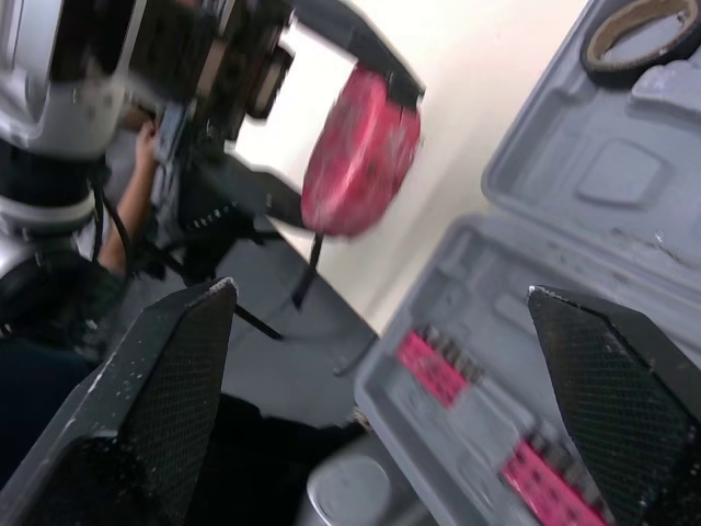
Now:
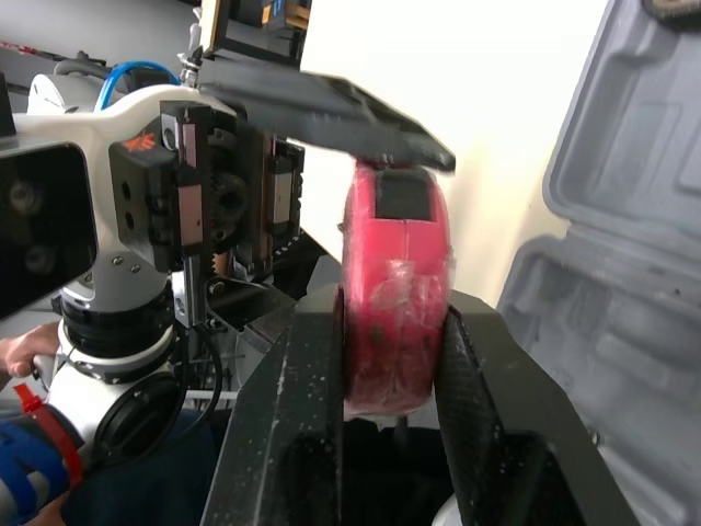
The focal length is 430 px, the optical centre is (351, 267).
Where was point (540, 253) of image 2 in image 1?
[469, 227]
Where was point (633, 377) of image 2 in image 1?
[518, 329]
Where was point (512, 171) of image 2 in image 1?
[456, 168]
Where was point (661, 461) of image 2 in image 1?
[524, 389]
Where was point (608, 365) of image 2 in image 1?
[501, 320]
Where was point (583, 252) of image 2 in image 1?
[502, 229]
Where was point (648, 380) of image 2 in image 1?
[528, 330]
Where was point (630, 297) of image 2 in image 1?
[528, 270]
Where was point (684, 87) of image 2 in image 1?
[594, 125]
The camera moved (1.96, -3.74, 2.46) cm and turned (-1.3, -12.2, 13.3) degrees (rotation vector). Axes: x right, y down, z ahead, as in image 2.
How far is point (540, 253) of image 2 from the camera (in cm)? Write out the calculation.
Match in image 1: (469, 227)
Lens distortion: small
Without the rotation = (469, 227) rotated by (1.3, 12.2, -13.3) degrees = (560, 174)
Parallax in y = 174 - 253 = -79 px
Pixels from centre = 174 - 267 = -93 px
Depth = (focal length × move down - pixels from centre × move ahead) / parallax = (430 × (-3.74) - (-93) × 2.46) / (-79) = (-1608.2 - (-228.78)) / (-79) = -1379.42 / (-79) = 17.5 cm
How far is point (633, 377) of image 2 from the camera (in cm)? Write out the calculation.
Match in image 1: (518, 329)
Lens distortion: small
Without the rotation = (518, 329) rotated by (1.3, 12.2, -13.3) degrees = (644, 270)
Parallax in y = 270 - 377 = -107 px
Pixels from centre = 270 - 267 = 3 px
Depth = (focal length × move down - pixels from centre × move ahead) / parallax = (430 × (-3.74) - 3 × 2.46) / (-107) = (-1608.2 - 7.38) / (-107) = -1615.58 / (-107) = 15.1 cm
